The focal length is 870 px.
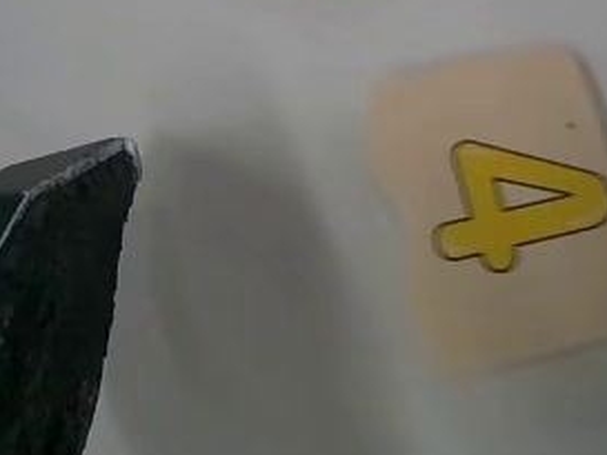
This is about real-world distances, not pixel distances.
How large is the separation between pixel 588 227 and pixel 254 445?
0.149 feet

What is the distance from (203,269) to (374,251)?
0.067 feet

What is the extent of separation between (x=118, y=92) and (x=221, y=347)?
0.036 metres

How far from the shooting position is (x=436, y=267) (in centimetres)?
10.3

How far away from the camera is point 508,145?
0.348 feet

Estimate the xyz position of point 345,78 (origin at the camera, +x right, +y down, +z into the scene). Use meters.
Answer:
(0.005, -0.019, 0.111)

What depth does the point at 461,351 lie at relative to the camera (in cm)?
10.0

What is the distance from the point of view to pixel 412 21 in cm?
11.2

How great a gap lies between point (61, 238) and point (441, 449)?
4.7cm

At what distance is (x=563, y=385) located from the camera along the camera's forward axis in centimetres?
9.8

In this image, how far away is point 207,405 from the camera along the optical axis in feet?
0.334

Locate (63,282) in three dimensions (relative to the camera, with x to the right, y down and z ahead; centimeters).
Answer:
(-2.2, 0.5, 8.3)

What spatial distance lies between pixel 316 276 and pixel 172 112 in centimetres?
2.8

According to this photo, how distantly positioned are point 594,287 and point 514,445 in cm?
2.0

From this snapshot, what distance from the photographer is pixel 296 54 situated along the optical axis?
112 millimetres

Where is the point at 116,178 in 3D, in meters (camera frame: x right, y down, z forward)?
(-0.021, -0.006, 0.101)

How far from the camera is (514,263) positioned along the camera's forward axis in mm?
102

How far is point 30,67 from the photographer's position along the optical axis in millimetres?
115
